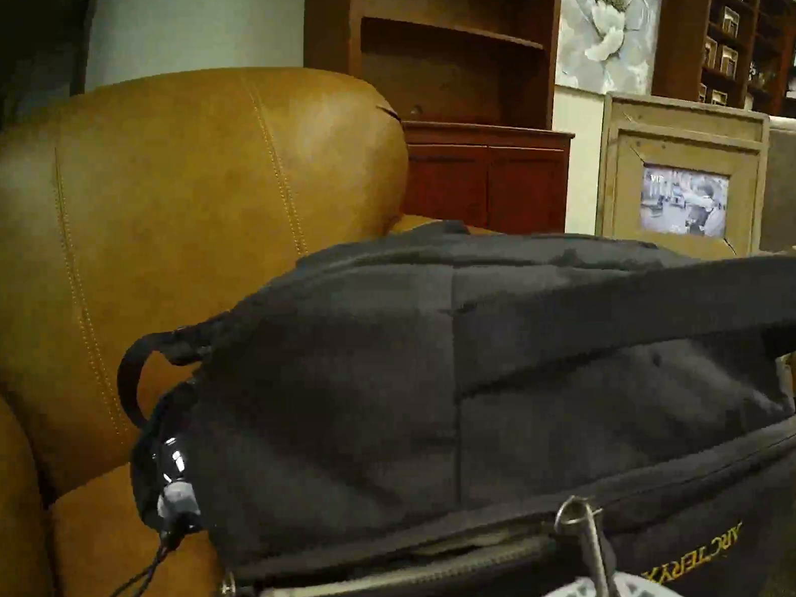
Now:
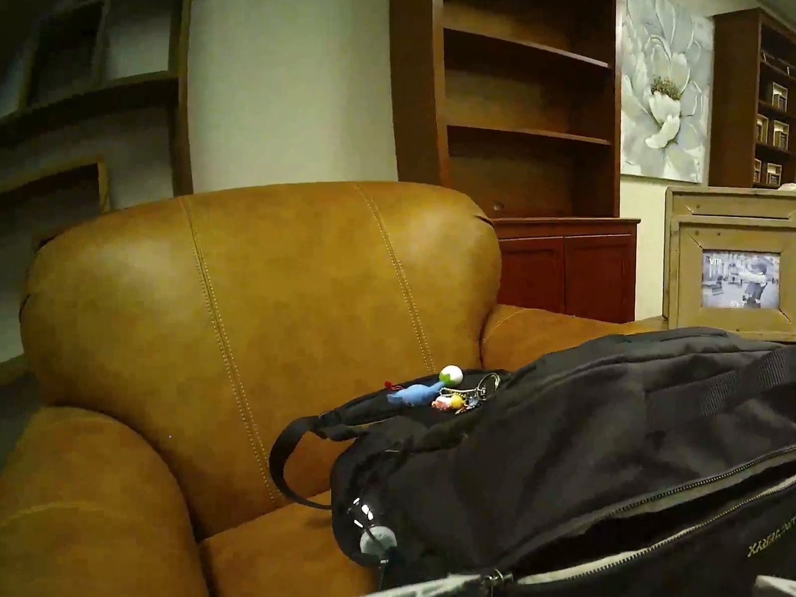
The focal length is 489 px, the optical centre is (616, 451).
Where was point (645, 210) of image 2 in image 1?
[580, 125]
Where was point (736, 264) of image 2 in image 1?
[680, 184]
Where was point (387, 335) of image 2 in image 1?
[260, 244]
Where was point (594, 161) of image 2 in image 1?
[527, 68]
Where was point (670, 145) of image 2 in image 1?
[611, 59]
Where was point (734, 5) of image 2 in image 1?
out of view
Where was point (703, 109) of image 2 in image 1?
[650, 24]
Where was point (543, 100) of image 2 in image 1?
out of view
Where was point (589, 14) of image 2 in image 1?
out of view
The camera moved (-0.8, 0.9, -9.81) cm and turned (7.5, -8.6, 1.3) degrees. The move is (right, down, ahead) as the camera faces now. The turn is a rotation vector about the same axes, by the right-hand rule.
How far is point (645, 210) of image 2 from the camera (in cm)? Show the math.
In image 1: (580, 125)
Lens distortion: too large to triangulate
Depth ~ 268.1 cm
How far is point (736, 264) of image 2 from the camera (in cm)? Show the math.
In image 1: (680, 184)
Lens distortion: too large to triangulate
Depth ~ 98.6 cm
